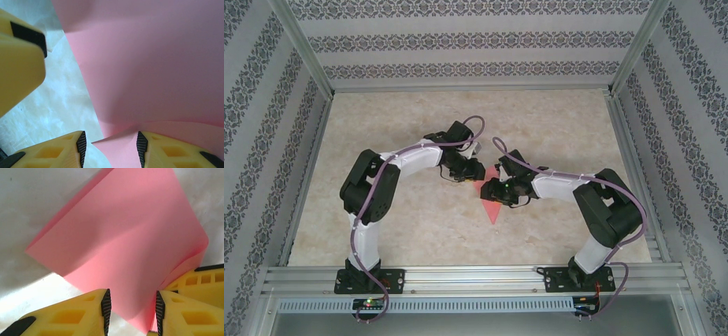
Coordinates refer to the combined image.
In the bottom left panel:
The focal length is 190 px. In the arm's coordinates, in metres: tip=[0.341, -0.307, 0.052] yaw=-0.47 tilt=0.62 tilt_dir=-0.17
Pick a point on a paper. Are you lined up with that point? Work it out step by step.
Paper: pixel (125, 234)
Spot straight below the gripper: (102, 270)
Gap right in the picture ≈ 0.017 m
Gap up in the picture ≈ 0.022 m
Picture right, in the arm's axes = (cos(yaw), sin(yaw)) = (cos(-0.47), sin(-0.47)) = (0.892, -0.453)
Picture up, in the arm's axes = (-sin(yaw), cos(yaw)) = (0.453, 0.892)
Move = gap right × picture right + gap up × picture up = 0.017 × (0.892, -0.453) + 0.022 × (0.453, 0.892) = (0.025, 0.012) m
Goal = tip + move = (0.341, -0.307) + (0.025, 0.012) = (0.366, -0.295) m
Length of the move = √(0.025² + 0.012²) = 0.028 m
Lined up (within 0.02 m)? 0.028 ≥ 0.02, so no
